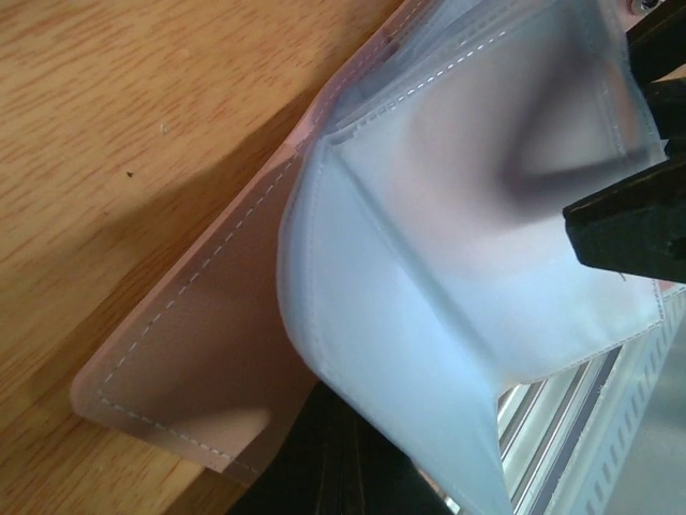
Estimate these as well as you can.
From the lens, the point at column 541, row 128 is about 3.4 inches away.
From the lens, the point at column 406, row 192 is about 3.5 inches away.
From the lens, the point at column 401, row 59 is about 3.8 inches away.
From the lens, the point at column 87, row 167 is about 2.7 inches away.
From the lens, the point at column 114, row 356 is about 2.9 inches away.
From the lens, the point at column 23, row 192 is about 2.5 inches away.
